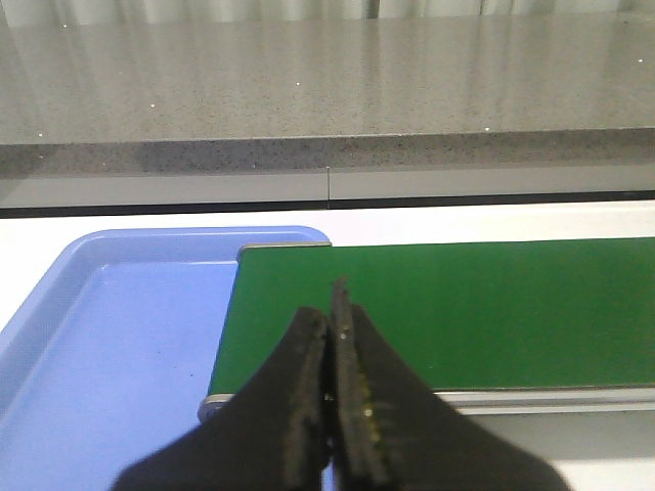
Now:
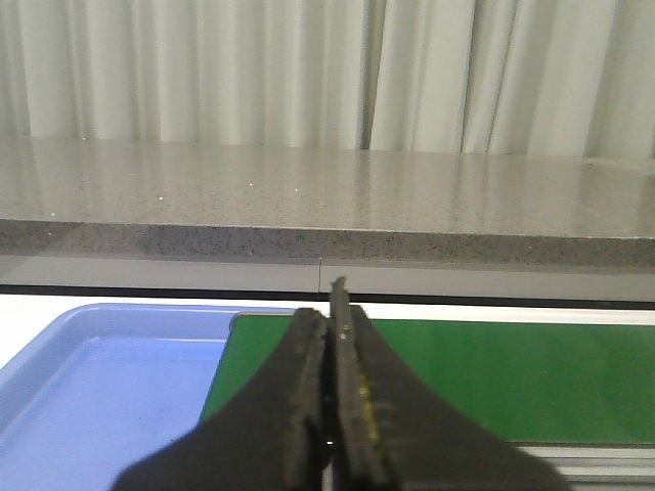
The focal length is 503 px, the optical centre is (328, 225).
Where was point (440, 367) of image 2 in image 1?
[454, 300]
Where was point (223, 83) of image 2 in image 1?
out of view
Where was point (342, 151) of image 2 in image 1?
[347, 23]
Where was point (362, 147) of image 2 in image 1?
[370, 15]
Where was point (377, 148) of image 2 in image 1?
[386, 16]
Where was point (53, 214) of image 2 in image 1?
[41, 134]
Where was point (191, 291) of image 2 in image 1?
[197, 205]
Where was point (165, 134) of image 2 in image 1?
[151, 12]
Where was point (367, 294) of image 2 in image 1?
[379, 199]
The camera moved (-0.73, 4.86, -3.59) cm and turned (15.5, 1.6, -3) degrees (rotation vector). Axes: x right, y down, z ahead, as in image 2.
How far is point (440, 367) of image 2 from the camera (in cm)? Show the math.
In image 1: (454, 300)
Lens distortion: small
Without the rotation = (454, 300) rotated by (-15.5, -1.6, 3) degrees = (441, 455)
Parallax in y = 455 − 367 = 88 px
Pixels from centre = 455 − 225 = 230 px
Depth = (focal length × move down − pixels from centre × move ahead) / parallax = (503 × 4.86 − 230 × (-3.59)) / 88 = (2444.58 − (-825.7)) / 88 = 3270.28 / 88 = 37.2 cm
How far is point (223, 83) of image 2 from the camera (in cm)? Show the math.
In image 1: out of view, so can't triangulate
Depth by eye ≈ 103.9 cm
